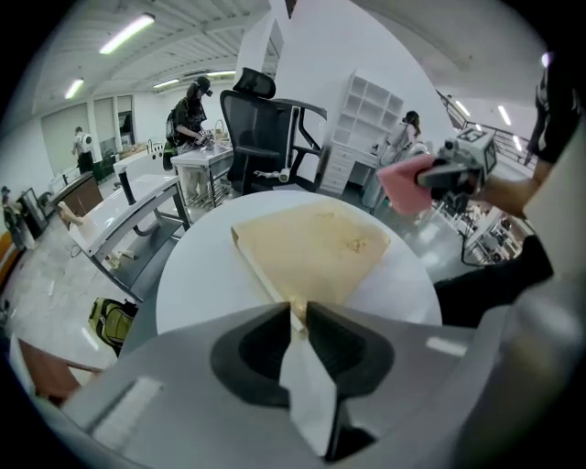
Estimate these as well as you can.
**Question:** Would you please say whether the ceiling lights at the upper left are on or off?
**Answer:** They are on

**Question:** Work out which of the spot at pixel (189, 177) and the cloth at (407, 184) is closer to the camera.
**Answer:** the cloth at (407, 184)

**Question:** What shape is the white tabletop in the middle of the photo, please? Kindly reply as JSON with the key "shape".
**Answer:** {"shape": "round"}

**Question:** Does the spot at pixel (222, 218) or the spot at pixel (255, 187) sit farther from the camera?
**Answer:** the spot at pixel (255, 187)

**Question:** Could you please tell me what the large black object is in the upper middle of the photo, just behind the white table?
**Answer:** An office chair

**Question:** the depth at the spot at pixel (355, 197)?
**Answer:** ~93.5in

**Question:** How far does the spot at pixel (365, 131) lie from the point of view of this shot?
**Answer:** ~75.6in

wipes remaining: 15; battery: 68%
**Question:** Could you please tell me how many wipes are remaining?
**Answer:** 15 wipes

